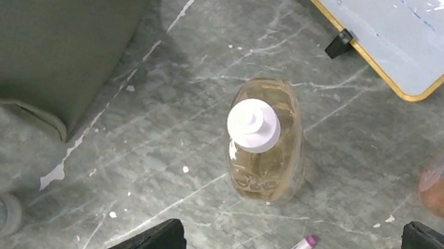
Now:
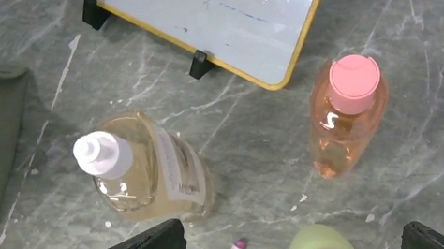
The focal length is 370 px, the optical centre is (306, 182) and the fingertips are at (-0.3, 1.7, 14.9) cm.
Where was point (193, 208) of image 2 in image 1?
[288, 192]
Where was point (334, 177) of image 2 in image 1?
[432, 212]
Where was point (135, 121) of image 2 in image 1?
[284, 94]
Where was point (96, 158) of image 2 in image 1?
[255, 132]
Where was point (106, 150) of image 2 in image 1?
[264, 125]
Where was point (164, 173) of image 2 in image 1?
[293, 160]
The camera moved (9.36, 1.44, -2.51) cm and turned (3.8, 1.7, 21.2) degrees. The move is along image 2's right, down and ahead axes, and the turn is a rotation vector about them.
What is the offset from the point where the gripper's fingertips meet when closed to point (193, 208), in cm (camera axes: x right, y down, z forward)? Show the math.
In image 1: (288, 192)
Lens distortion: small
Corrected for the turn = (288, 192) rotated by (-3.8, -1.7, -21.2) degrees = (286, 224)
Parallax in x = 286 - 193 = 93 px
Pixels from centre = 286 - 306 = -20 px
Depth = (focal length * move right - pixels from centre * move ahead) / parallax = (370 * 9.36 - (-20) * (-2.51)) / 93 = (3463.2 - 50.2) / 93 = 3413 / 93 = 36.7 cm
Right of the camera = (x - centre x) * depth / focal length = (193 - 306) * 36.7 / 370 = -11.2 cm
Down from the camera = (y - centre y) * depth / focal length = (208 - 182) * 36.7 / 370 = 2.6 cm
From the fingertips = (right, down, depth) - fingertips = (-11.2, 2.6, 36.7) - (-0.3, 1.7, 14.9) = (-10.9, 0.9, 21.8) cm
Would the fingertips close on that exact spot? no
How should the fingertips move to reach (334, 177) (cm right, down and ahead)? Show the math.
In image 1: (432, 212)
Lens distortion: small
Corrected for the turn = (432, 212) rotated by (-3.8, -1.7, -21.2) degrees = (427, 190)
Parallax in x = 427 - 334 = 93 px
Pixels from centre = 427 - 306 = 121 px
Depth = (focal length * move right - pixels from centre * move ahead) / parallax = (370 * 9.36 - 121 * (-2.51)) / 93 = (3463.2 - (-303.71)) / 93 = 3766.91 / 93 = 40.5 cm
Right of the camera = (x - centre x) * depth / focal length = (334 - 306) * 40.5 / 370 = 3.1 cm
Down from the camera = (y - centre y) * depth / focal length = (177 - 182) * 40.5 / 370 = -0.5 cm
From the fingertips = (right, down, depth) - fingertips = (3.1, -0.5, 40.5) - (-0.3, 1.7, 14.9) = (3.4, -2.2, 25.6) cm
Would the fingertips close on that exact spot? no
